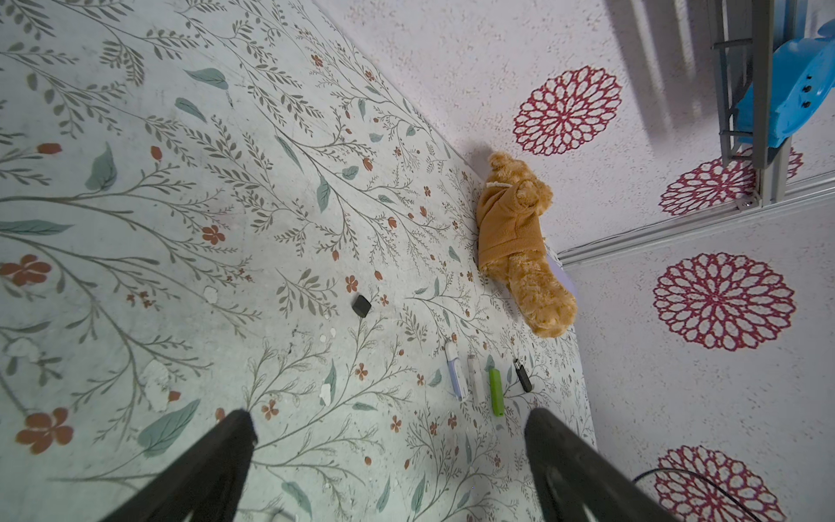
### Is my hand over to the left of the green stick at 495,391? Return a boolean.
True

### Right or left — which way should the gripper go to line up with the white stick at 473,377?
Right

### Looking at this shot, is the small black cap at 361,305 on the right side of the fingertips? Return a boolean.
False

### Looking at the picture, is the small black cap at 361,305 down or up from the green stick at 495,391? Just say which.
Up

### in terms of distance from the camera, is the small black cap at 361,305 farther or closer than the green stick at 495,391?
Closer

### Assess: does a 16 inches forward motion of the gripper take the fingertips past the white stick at 473,377? Return a boolean.
True

